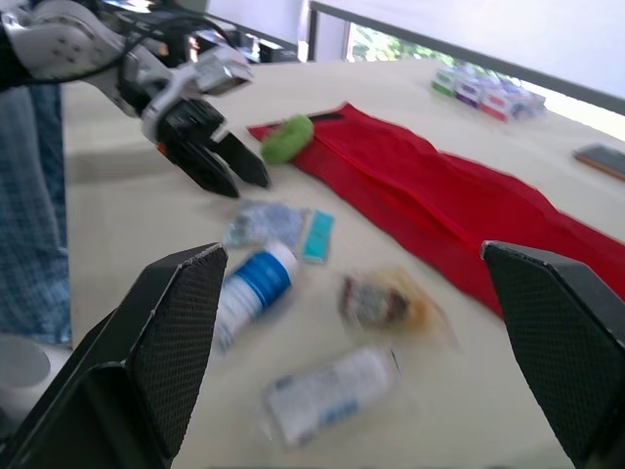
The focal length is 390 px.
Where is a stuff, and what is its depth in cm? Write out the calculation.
Location: (307, 403)
Edge pixels: (323, 367), (348, 416)
Size in pixels = sqrt((348 - 323)**2 + (416 - 367)**2) = 55 px
Physical size ~ 3.0 cm
Depth = focal length * physical size / size in pixels = 390 * 3.0 / 55 = 21.3 cm
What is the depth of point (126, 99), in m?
0.364
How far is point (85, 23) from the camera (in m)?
0.317
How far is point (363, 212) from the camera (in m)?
0.372
